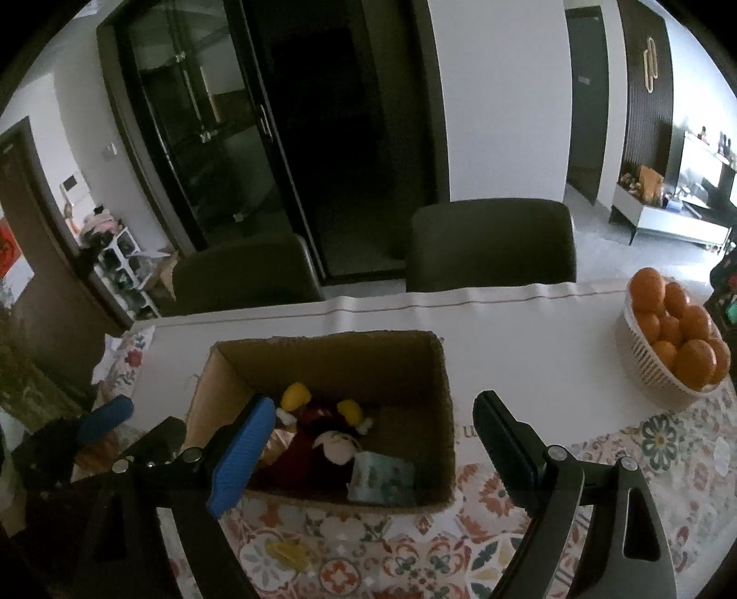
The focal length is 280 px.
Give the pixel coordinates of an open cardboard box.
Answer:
(438,396)

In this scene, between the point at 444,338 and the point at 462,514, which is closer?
the point at 462,514

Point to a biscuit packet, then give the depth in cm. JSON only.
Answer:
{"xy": [279, 443], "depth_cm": 25.9}

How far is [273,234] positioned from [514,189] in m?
1.11

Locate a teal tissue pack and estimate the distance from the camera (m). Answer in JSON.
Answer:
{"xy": [383, 479], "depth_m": 0.235}

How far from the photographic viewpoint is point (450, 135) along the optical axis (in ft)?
3.07

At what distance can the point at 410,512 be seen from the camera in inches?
5.76

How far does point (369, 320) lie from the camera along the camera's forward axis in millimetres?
465

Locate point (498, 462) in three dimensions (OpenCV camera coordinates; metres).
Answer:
(0.043, 0.050, 0.082)

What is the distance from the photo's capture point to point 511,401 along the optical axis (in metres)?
0.33

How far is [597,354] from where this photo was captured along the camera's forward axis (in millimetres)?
336

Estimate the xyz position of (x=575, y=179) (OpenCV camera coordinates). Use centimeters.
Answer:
(218.4, -148.5, 222.0)

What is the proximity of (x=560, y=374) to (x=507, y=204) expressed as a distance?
32.8cm

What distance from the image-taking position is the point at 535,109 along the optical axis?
2.589 ft

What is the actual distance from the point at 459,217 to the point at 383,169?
0.95 m

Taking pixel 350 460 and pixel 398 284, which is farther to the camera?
pixel 398 284

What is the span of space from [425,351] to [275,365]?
0.16 m

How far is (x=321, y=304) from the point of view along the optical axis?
1.674 feet

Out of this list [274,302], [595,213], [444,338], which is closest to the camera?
[444,338]

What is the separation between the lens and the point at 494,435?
0.289ft
